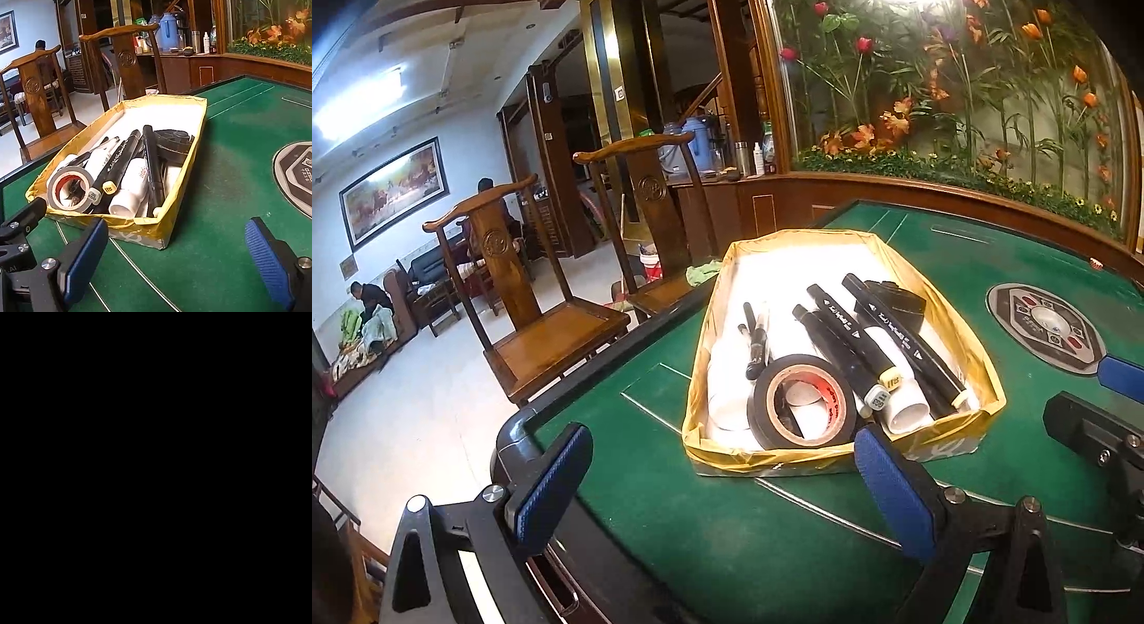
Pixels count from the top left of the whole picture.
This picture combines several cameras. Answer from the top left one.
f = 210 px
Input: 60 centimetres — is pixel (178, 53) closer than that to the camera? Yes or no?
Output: no
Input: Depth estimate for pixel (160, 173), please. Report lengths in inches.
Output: About 9.3 inches.
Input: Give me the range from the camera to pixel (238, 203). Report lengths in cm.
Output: Somewhere near 22.4 centimetres.
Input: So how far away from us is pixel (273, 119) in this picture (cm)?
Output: The camera is 38.8 centimetres from pixel (273, 119).
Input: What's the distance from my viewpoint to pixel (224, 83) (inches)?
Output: I'd estimate 24.6 inches.
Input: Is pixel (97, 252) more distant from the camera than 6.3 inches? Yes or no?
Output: no
